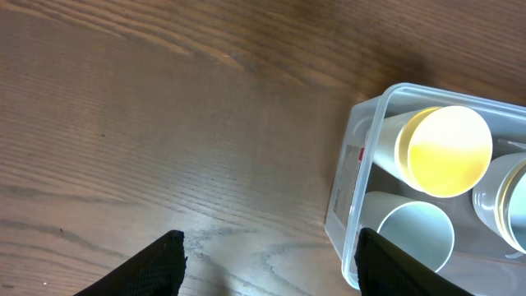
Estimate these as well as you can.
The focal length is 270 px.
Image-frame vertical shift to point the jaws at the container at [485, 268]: down
